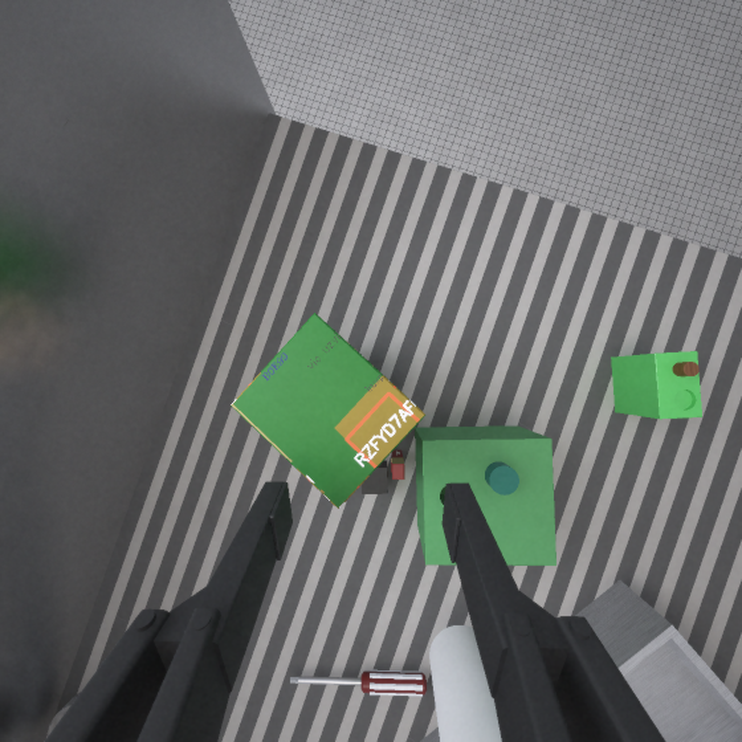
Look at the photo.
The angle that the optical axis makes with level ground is 87 degrees.
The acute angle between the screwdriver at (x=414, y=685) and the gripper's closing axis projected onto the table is 1 degree.
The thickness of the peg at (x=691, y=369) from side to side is 1.4 centimetres.
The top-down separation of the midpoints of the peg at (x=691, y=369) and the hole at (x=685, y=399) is 3.0 centimetres.
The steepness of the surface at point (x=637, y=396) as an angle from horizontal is 90 degrees.
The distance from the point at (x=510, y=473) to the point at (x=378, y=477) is 13.6 centimetres.
